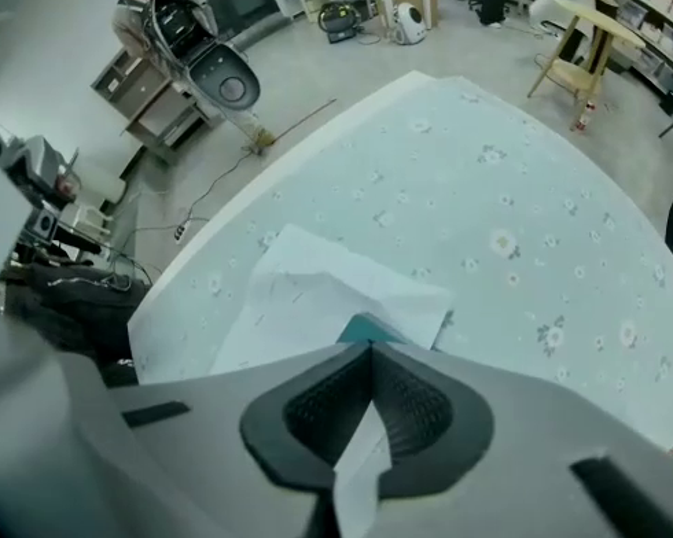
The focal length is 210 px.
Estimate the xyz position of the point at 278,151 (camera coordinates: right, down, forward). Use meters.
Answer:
(-0.480, -0.891, 1.446)

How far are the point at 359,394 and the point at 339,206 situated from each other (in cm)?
15.3

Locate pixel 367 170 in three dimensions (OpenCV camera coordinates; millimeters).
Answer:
(29, -96, 187)

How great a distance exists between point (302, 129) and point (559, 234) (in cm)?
173.5

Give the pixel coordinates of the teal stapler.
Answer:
[363,331]

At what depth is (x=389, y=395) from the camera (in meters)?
0.09

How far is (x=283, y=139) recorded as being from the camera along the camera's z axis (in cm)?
145.7

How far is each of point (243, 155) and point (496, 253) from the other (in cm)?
201.2

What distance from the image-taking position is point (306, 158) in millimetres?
218

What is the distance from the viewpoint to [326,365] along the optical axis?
0.08m

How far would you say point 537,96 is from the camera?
2.422 ft

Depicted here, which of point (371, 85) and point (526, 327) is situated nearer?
point (526, 327)

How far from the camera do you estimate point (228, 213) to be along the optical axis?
24.4 cm

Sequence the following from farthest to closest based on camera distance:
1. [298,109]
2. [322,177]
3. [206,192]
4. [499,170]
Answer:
1. [206,192]
2. [298,109]
3. [322,177]
4. [499,170]

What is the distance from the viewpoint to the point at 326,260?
183 mm

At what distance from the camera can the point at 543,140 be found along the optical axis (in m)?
0.12

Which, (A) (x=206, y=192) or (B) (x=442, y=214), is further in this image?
(A) (x=206, y=192)

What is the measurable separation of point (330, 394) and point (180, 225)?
2.26 m
